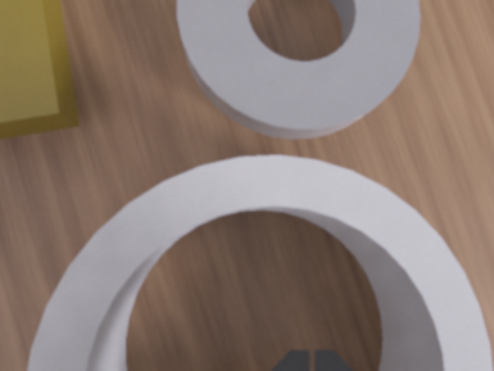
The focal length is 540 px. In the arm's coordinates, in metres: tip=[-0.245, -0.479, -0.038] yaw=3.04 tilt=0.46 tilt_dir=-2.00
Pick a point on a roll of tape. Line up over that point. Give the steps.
Roll of tape: pixel (394, 268)
Where the gripper would land: (289, 329)
Gap right in the image ≈ 0.021 m
Gap up in the image ≈ 0.020 m
Image right, in the arm's axes = (cos(yaw), sin(yaw)) = (cos(3.04), sin(3.04)) = (-0.995, 0.101)
Image up, in the arm's axes = (-sin(yaw), cos(yaw)) = (-0.101, -0.995)
Move = gap right × image right + gap up × image up = 0.021 × (-0.995, 0.101) + 0.020 × (-0.101, -0.995) = (-0.023, -0.018) m
Target = tip + move = (-0.245, -0.479) + (-0.023, -0.018) = (-0.268, -0.497) m
Distance to move = √((-0.023)² + (-0.018)²) = 0.029 m
Lined up already (within 0.02 m)? 0.029 ≥ 0.02, so no
